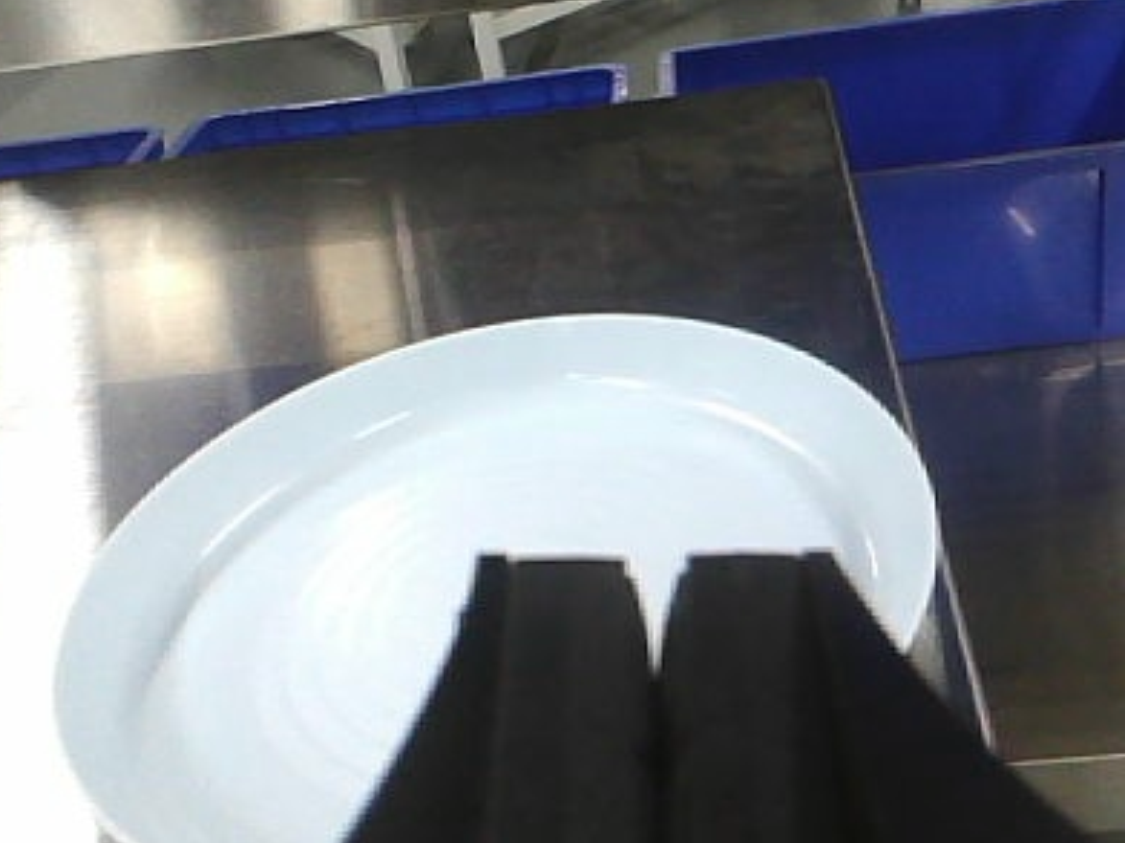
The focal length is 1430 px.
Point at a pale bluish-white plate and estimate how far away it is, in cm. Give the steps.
Position in the image: (260, 631)
Edge pixels: (67, 755), (868, 398)
Apparent size = sqrt((868 - 67)**2 + (755 - 398)**2) = 877 px
True size ~ 18.5 cm
Distance = focal length * true size / apparent size = 1430 * 18.5 / 877 = 30.2 cm
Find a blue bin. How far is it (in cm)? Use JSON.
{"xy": [1066, 159], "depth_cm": 108.9}
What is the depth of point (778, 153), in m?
0.515
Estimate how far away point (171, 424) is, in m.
0.412
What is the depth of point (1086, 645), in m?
0.860
